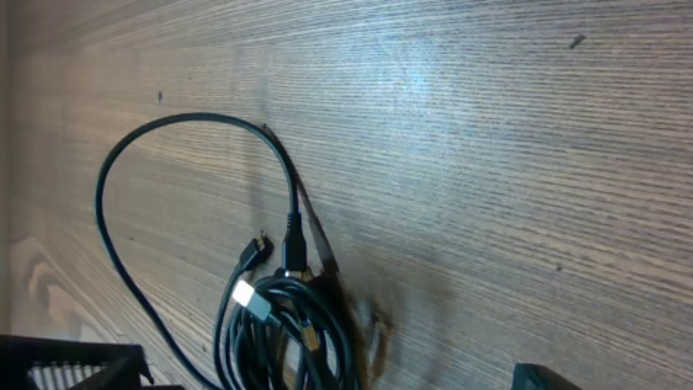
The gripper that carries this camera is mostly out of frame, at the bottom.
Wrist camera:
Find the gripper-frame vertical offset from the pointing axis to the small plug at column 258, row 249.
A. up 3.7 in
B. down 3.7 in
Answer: B
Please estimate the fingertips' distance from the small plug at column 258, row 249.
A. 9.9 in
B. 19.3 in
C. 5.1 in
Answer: A
